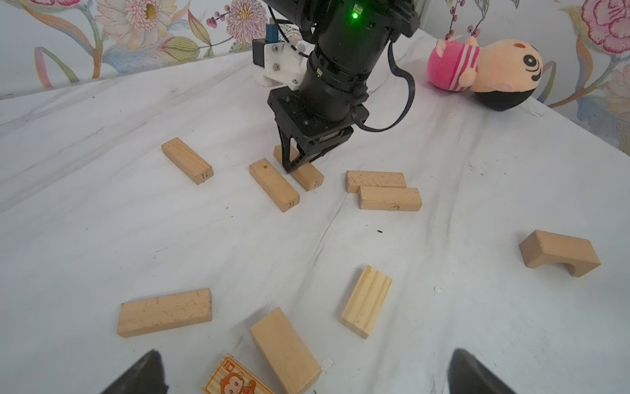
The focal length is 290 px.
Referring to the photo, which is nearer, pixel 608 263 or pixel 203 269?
pixel 203 269

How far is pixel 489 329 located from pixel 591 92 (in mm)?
536

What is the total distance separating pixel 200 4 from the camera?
53.8cm

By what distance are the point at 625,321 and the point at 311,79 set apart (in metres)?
0.393

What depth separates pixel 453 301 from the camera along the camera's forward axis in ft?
0.980

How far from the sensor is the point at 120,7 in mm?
476

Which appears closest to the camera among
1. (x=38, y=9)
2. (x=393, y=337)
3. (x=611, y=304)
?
(x=393, y=337)

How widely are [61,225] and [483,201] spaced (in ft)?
1.659

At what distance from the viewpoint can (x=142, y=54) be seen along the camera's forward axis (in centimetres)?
53.1

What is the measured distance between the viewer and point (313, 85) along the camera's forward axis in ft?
0.910

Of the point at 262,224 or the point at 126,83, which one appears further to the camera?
the point at 126,83

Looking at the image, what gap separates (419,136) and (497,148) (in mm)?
122

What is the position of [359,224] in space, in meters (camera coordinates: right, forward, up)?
(0.053, 0.348, -0.030)

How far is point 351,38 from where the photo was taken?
0.234 m

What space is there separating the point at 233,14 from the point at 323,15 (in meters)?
0.420

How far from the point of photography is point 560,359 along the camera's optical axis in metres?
0.274

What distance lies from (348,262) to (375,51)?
19.3cm

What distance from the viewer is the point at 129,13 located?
0.487m

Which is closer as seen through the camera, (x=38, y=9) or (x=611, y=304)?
(x=611, y=304)

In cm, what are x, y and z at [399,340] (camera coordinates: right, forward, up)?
(7.8, 27.0, -12.5)

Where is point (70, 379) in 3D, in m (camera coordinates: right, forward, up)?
(-0.197, 0.225, -0.137)

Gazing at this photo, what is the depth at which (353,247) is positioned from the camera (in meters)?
0.327

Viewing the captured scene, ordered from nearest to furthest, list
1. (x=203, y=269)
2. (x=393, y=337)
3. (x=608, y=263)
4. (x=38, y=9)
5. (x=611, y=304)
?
(x=393, y=337) < (x=203, y=269) < (x=611, y=304) < (x=608, y=263) < (x=38, y=9)
